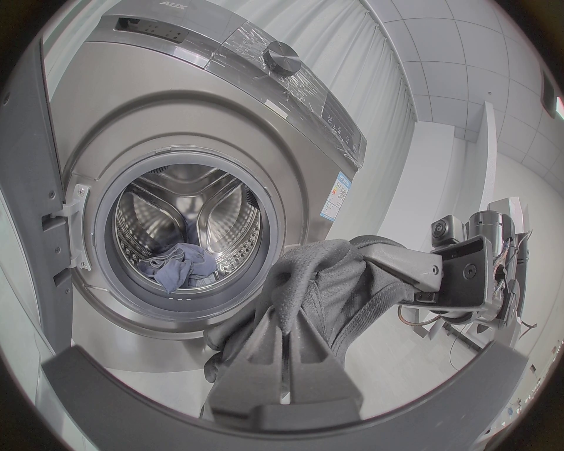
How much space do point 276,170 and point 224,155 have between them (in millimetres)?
89

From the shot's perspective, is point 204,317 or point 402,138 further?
point 402,138

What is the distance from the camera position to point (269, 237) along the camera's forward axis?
0.293 metres

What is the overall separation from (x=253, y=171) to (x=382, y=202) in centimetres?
219.3

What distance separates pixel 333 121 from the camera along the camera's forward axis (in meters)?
0.245

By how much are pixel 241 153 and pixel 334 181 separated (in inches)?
8.10

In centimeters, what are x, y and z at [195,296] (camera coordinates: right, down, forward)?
(-20.4, 16.9, 31.0)

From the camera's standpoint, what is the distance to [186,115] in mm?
145

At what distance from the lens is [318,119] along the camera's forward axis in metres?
0.223

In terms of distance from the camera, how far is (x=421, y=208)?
5.742 feet

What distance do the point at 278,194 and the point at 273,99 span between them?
6.01 inches

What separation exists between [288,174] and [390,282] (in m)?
0.223

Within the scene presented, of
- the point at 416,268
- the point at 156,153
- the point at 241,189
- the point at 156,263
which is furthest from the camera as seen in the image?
the point at 241,189

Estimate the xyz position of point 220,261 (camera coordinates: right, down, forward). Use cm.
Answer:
(-24.7, 14.6, 57.7)

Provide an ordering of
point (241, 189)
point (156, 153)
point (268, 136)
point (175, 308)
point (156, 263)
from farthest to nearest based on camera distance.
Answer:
point (241, 189), point (156, 263), point (175, 308), point (268, 136), point (156, 153)

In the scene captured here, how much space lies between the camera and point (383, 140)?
136.7 centimetres

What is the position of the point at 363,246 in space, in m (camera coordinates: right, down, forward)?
(0.058, 0.015, 0.099)

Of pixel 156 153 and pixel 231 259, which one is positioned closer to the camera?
pixel 156 153

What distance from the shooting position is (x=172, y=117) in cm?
13.6

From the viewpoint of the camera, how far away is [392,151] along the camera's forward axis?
157.7cm

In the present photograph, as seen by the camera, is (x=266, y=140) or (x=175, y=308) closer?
(x=266, y=140)

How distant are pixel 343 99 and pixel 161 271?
138.2 cm

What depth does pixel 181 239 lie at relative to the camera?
0.476m
